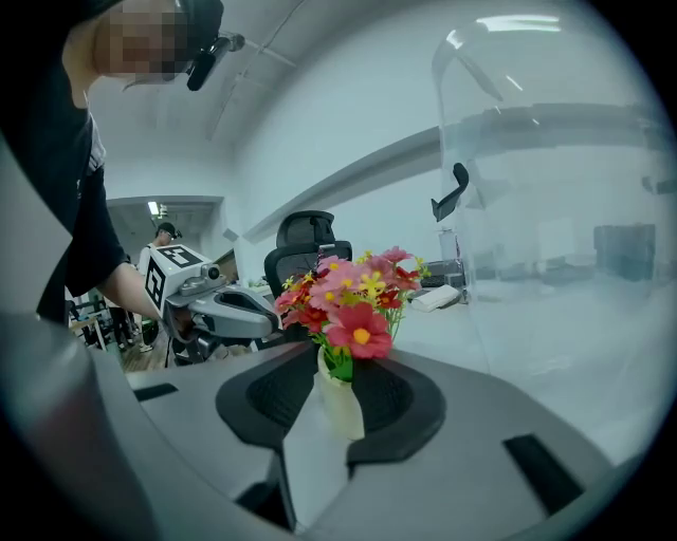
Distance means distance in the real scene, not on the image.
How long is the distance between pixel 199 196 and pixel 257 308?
8.486 feet

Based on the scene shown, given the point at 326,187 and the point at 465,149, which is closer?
the point at 465,149

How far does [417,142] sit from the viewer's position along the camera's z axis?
679 millimetres

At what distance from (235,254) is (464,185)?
270.9 centimetres

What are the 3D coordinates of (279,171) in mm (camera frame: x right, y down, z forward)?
(-521, -904, 1335)

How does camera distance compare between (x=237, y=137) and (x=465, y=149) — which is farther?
(x=237, y=137)

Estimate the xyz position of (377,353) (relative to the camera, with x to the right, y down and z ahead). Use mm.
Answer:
(24, 49, 82)

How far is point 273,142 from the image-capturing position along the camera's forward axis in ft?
4.388

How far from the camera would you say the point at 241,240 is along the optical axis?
2.111 metres

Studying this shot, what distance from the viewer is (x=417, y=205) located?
824mm

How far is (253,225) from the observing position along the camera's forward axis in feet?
5.918

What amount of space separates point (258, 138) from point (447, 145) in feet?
7.346

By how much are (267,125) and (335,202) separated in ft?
4.462

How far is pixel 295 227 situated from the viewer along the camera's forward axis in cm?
68.4

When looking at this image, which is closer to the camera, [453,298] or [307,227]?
[453,298]

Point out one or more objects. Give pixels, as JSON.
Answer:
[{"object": "cream holder", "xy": [339, 407]}]

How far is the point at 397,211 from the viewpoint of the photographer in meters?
0.907

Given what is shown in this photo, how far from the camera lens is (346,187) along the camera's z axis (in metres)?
1.101
